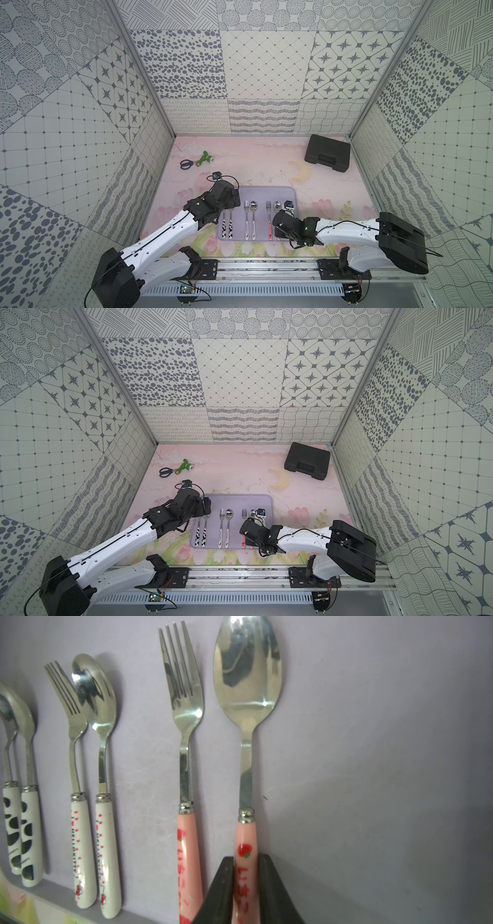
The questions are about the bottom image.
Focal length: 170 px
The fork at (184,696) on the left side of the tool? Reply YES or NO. YES
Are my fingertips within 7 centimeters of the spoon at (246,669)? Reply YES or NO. NO
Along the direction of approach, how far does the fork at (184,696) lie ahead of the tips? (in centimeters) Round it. 5
